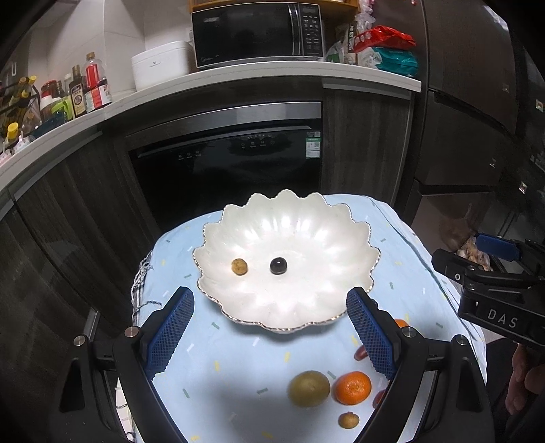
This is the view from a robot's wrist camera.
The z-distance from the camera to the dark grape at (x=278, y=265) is 33.4 centimetres.
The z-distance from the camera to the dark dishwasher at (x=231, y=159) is 57.7 centimetres.
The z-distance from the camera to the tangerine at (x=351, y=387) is 17.4 centimetres.
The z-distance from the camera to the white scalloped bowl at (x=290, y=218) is 41.9 centimetres.
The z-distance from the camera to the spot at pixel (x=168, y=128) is 48.2 centimetres.
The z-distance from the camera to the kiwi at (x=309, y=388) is 17.6 centimetres.
